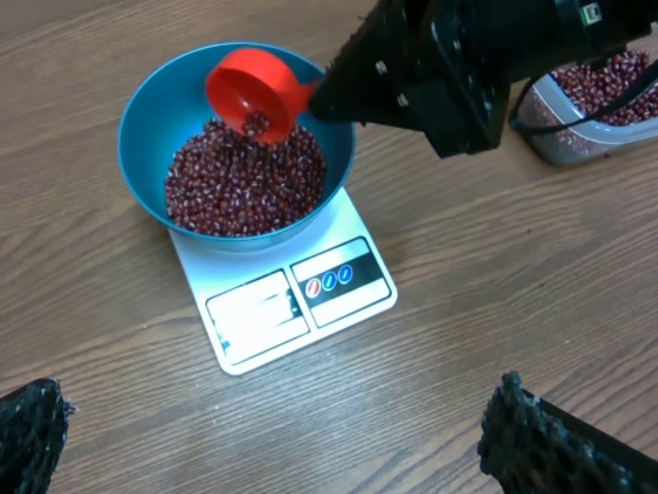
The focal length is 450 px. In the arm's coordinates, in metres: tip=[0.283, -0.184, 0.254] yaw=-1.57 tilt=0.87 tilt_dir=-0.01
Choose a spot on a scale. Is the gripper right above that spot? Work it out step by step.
Scale: pixel (281, 302)
Where the gripper would land: (273, 434)
Gap right in the picture ~ 0.004 m
Gap up in the picture ~ 0.097 m
Picture right, in the arm's axes = (cos(yaw), sin(yaw)) = (cos(-1.57), sin(-1.57)) = (0.001, -1.000)
Picture up, in the arm's axes = (-sin(yaw), cos(yaw)) = (1.000, 0.001)
Move = gap right * picture right + gap up * picture up = 0.004 * (0.001, -1.000) + 0.097 * (1.000, 0.001) = (0.097, -0.004) m
New position = tip + move = (0.283, -0.184) + (0.097, -0.004) = (0.380, -0.188) m
Length of the move = sqrt(0.097**2 + (-0.004)**2) = 0.097 m
Lined up (within 0.02 m)? 0.097 >= 0.02, so no
